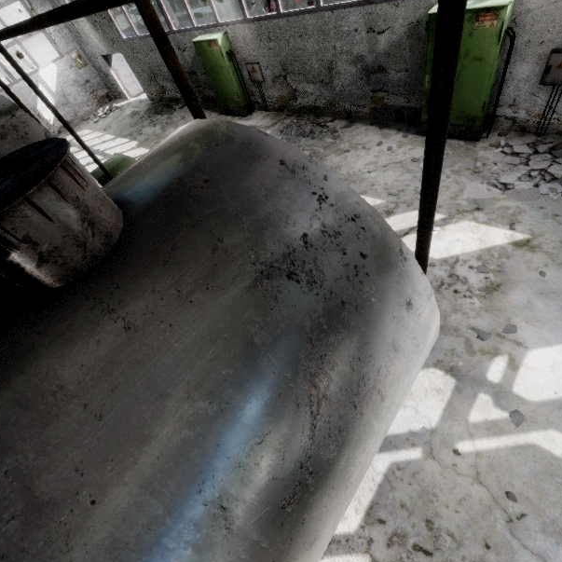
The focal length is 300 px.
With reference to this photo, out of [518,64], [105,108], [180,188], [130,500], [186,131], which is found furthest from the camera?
[105,108]

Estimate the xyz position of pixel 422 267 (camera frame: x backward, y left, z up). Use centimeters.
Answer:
(-282, -135, 13)

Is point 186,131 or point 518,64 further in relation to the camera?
point 518,64

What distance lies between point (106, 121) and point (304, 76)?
12134 mm

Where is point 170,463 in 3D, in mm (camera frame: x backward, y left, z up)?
(-1383, 505, -831)

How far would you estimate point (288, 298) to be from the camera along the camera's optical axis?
1.69 m

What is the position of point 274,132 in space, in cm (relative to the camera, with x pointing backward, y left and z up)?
(-974, 21, 490)

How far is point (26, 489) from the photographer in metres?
1.26

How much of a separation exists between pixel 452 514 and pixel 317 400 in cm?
311

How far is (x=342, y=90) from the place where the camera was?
8.42 metres

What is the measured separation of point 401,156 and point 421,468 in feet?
21.5

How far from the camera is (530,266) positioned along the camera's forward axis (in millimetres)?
4747

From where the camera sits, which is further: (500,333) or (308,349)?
(500,333)

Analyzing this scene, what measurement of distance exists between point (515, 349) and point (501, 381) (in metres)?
0.54

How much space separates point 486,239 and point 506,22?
12.7 ft

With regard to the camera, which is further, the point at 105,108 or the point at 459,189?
the point at 105,108

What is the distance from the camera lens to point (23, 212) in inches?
53.1

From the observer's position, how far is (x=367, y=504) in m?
3.65

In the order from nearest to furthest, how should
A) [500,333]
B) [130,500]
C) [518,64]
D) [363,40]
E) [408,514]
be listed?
[130,500] → [408,514] → [500,333] → [518,64] → [363,40]

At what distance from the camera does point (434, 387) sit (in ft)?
13.6

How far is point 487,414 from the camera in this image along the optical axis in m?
3.81

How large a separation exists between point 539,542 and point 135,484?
4.13m

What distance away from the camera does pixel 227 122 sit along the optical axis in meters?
2.22
